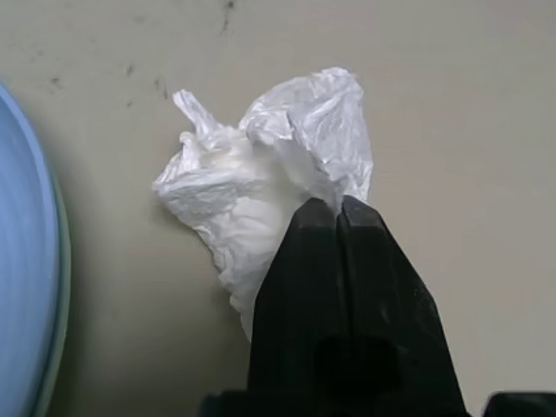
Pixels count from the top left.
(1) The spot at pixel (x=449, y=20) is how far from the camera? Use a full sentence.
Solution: The spot at pixel (x=449, y=20) appears at a camera distance of 20.1cm.
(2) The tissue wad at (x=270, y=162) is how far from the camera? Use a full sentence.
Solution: The tissue wad at (x=270, y=162) appears at a camera distance of 12.6cm.
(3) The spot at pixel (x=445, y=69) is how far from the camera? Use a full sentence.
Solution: The spot at pixel (x=445, y=69) appears at a camera distance of 18.8cm.
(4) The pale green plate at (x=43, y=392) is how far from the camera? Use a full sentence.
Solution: The pale green plate at (x=43, y=392) appears at a camera distance of 12.3cm.
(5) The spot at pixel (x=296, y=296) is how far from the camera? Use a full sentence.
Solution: The spot at pixel (x=296, y=296) appears at a camera distance of 8.7cm.
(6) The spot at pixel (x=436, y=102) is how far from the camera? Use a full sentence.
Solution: The spot at pixel (x=436, y=102) appears at a camera distance of 18.0cm.
